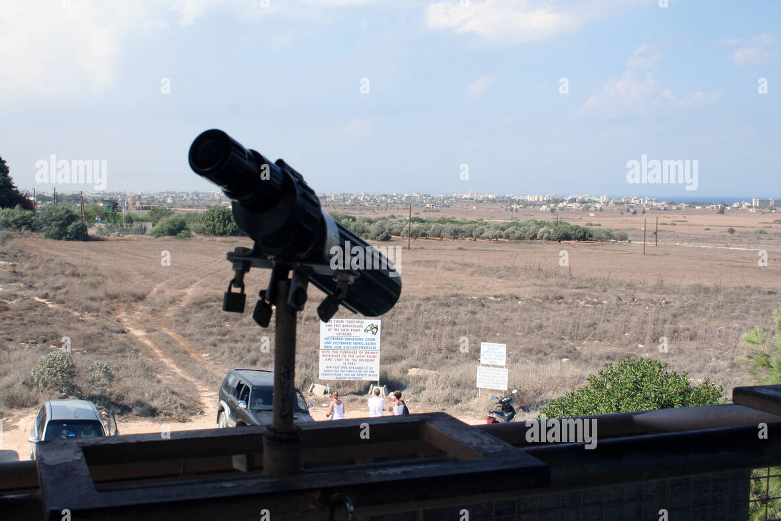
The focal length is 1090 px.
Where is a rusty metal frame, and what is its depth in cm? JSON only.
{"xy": [279, 492], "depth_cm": 153.1}
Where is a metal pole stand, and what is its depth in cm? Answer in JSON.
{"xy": [284, 356], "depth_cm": 164.8}
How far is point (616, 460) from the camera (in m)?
1.653
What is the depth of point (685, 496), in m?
1.976
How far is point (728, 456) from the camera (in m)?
1.700
